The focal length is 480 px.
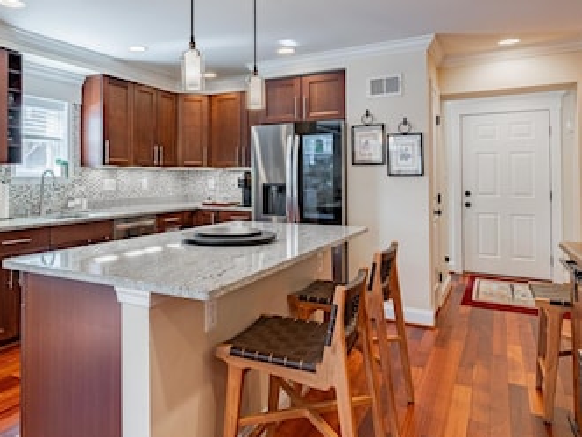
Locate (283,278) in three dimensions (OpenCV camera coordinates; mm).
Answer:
(-66, 304, 2621)

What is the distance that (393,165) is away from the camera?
4.28 metres

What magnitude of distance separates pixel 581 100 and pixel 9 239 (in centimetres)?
479

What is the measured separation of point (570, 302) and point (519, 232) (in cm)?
354

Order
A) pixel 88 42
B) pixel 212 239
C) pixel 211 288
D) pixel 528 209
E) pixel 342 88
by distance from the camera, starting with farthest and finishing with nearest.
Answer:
pixel 528 209 → pixel 342 88 → pixel 88 42 → pixel 212 239 → pixel 211 288

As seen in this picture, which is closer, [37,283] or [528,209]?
[37,283]

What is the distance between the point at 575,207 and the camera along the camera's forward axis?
5105mm

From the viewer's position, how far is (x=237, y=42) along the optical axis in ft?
13.0

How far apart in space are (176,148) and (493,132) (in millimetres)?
3708

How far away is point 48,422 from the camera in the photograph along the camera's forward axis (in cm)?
187

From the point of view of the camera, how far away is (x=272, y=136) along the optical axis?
14.8 ft

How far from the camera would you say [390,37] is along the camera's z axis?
4.00 metres

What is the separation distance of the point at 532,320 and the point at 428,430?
2303mm

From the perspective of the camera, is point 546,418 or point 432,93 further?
point 432,93

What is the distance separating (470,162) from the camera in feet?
20.0

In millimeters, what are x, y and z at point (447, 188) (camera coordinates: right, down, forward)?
(1830, -407, 6168)

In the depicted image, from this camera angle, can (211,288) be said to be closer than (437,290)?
Yes

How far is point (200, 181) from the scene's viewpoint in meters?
5.85

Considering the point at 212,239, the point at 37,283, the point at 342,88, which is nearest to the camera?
the point at 37,283

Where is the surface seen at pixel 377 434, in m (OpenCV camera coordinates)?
(0.33, 0.87, 2.16)

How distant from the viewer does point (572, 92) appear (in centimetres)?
518

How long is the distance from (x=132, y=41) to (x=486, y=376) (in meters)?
3.54

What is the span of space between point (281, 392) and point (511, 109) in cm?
462
